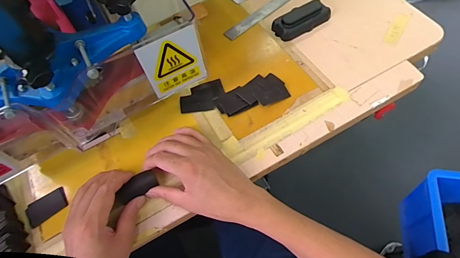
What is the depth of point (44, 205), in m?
0.453
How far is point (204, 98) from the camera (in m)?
0.517
